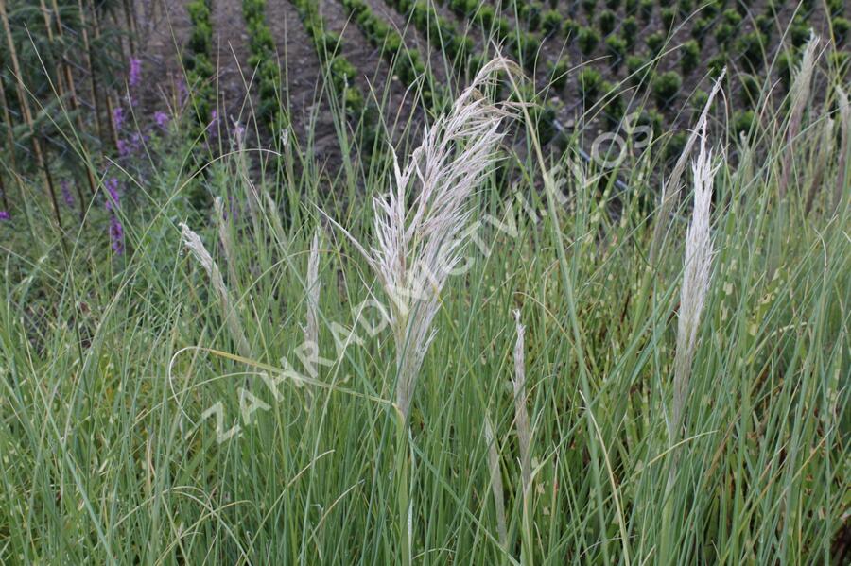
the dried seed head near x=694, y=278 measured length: 0.37 m
